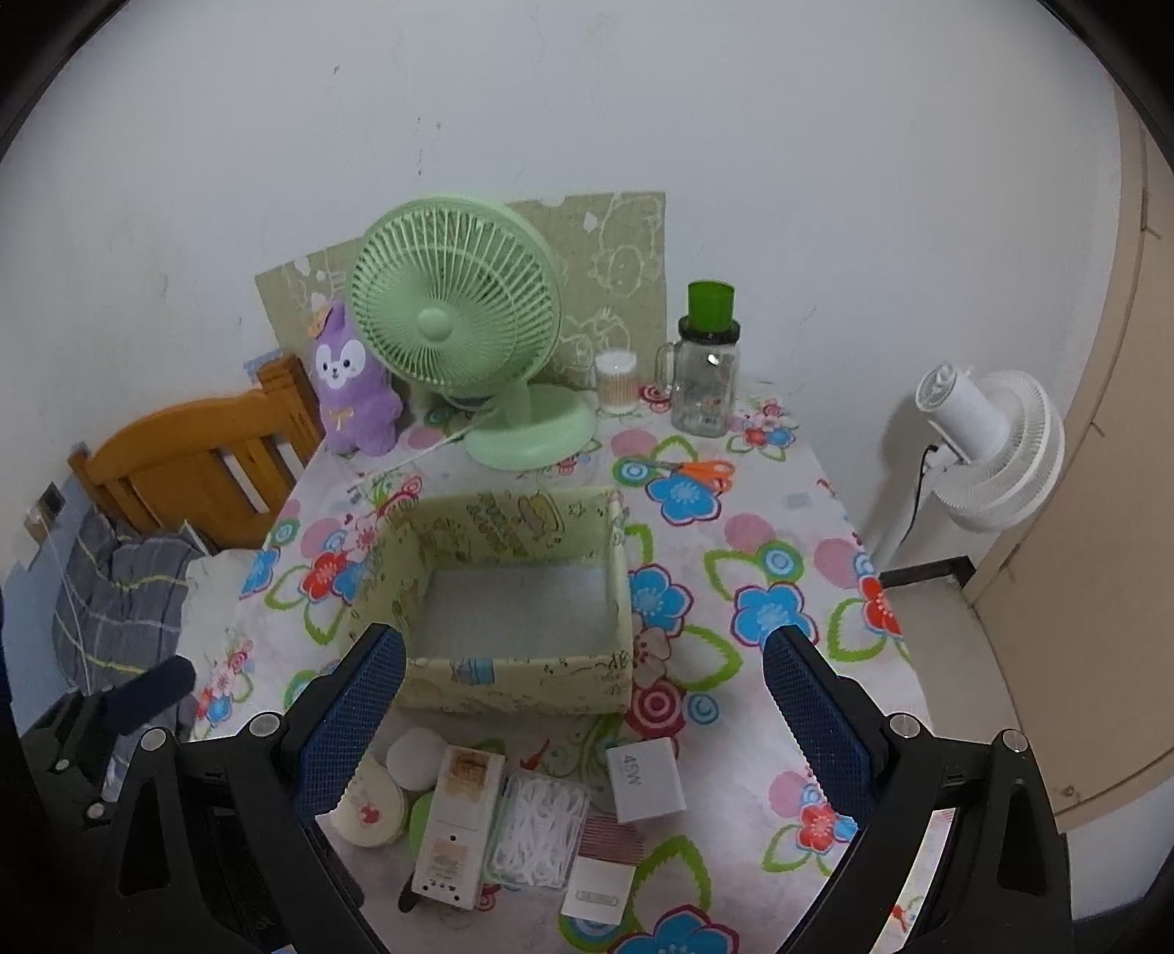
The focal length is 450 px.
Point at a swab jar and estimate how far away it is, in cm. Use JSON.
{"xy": [617, 380], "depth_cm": 56.4}
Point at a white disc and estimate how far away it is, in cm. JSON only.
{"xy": [418, 758], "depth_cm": 28.9}
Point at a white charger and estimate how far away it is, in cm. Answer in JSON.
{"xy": [645, 779], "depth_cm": 26.1}
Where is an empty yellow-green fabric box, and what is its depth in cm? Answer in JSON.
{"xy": [513, 678], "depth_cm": 26.2}
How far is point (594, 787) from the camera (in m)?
0.281
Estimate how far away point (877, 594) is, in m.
0.364
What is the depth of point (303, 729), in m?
0.067
